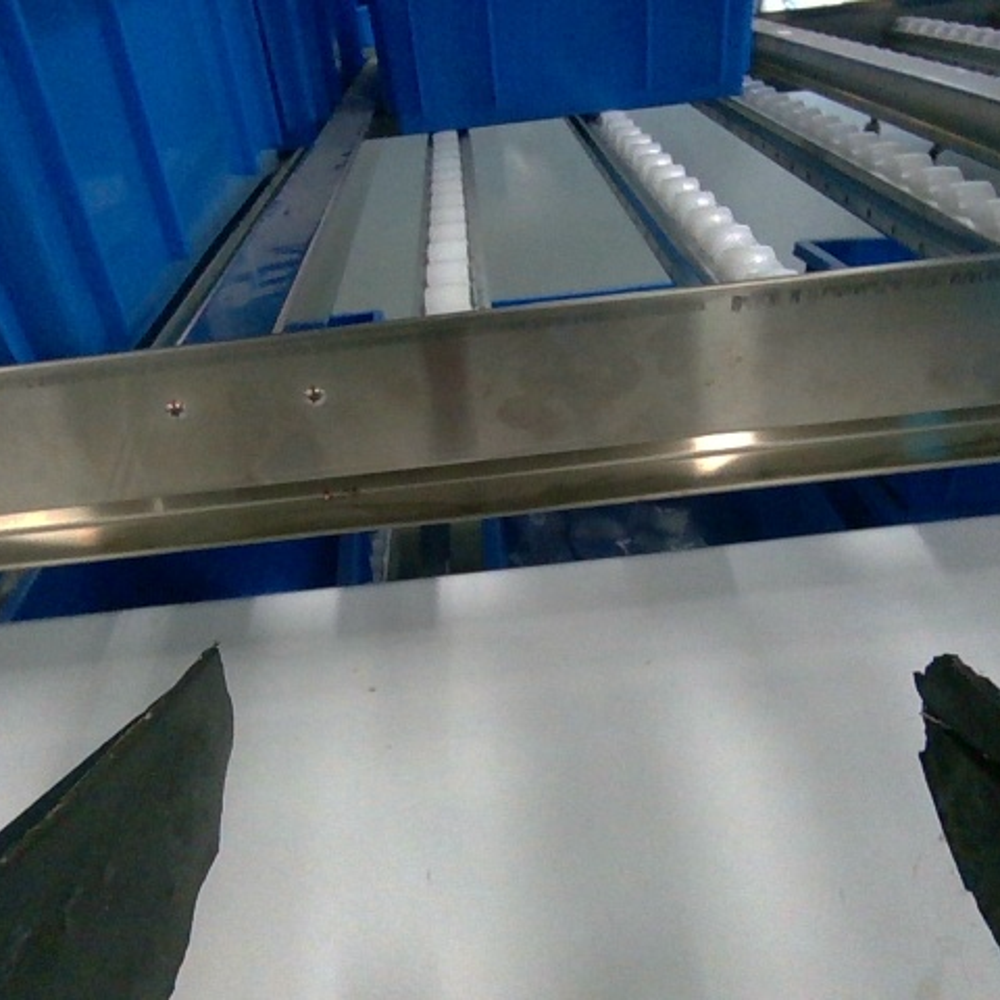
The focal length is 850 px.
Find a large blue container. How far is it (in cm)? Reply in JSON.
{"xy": [467, 63], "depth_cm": 71.6}
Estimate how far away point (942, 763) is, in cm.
9.7
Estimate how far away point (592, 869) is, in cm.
33.8
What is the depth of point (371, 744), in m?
0.387
